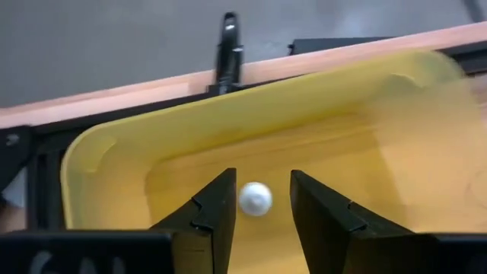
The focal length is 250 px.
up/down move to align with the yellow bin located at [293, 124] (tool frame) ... 0.5 cm up
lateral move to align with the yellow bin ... 2.4 cm to the right
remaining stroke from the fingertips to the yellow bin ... 7.3 cm
